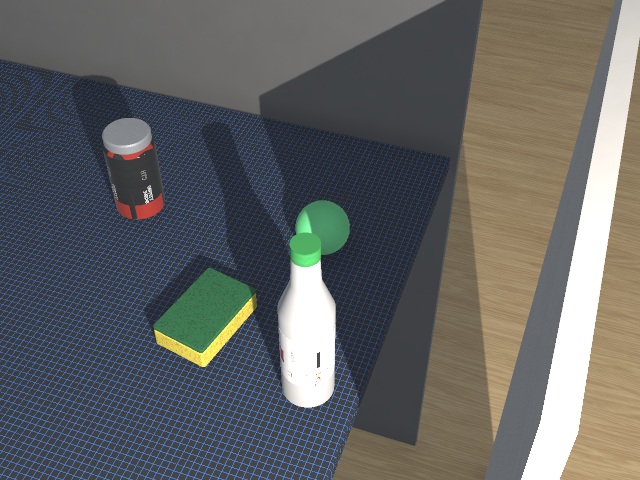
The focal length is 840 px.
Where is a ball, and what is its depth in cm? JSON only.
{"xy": [324, 224], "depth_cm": 105.6}
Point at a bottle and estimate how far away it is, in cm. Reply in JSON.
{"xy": [306, 327], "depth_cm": 84.0}
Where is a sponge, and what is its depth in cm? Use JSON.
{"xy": [205, 316], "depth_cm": 98.9}
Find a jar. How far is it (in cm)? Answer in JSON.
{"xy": [133, 168], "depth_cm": 108.4}
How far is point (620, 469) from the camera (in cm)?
179.2
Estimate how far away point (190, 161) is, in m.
1.24
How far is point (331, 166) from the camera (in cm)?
123.4
